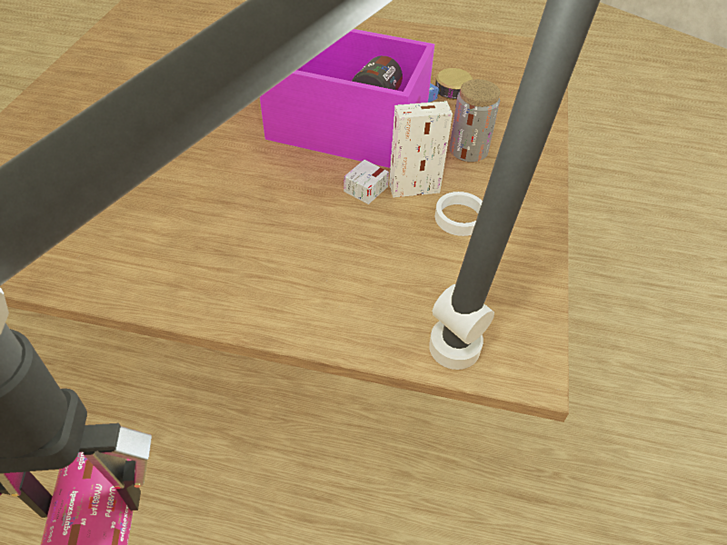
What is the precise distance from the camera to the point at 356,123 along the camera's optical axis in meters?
1.154

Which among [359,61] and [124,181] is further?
[359,61]

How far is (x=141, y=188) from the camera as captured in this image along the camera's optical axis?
3.778ft

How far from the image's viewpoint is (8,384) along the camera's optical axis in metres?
0.339

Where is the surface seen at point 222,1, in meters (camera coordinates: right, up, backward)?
(-0.394, 0.756, -1.662)

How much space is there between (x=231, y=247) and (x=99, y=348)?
2.987 feet

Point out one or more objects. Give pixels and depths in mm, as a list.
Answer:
- can [451, 82]: 1357 mm
- box [366, 182]: 1119 mm
- jar [474, 120]: 1143 mm

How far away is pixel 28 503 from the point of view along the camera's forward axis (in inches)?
18.80

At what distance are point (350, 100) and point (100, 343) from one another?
111.4 centimetres

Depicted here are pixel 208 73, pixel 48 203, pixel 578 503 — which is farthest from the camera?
pixel 578 503

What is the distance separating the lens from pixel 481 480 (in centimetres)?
151.2

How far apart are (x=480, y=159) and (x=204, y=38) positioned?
0.961 metres

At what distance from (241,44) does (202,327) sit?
26.91 inches

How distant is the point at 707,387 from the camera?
170.3 centimetres

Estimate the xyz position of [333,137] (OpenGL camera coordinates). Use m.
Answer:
(-0.059, 0.271, -1.198)

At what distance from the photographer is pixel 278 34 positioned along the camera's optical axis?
328mm

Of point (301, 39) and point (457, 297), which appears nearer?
point (301, 39)

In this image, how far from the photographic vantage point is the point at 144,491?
1.473 metres
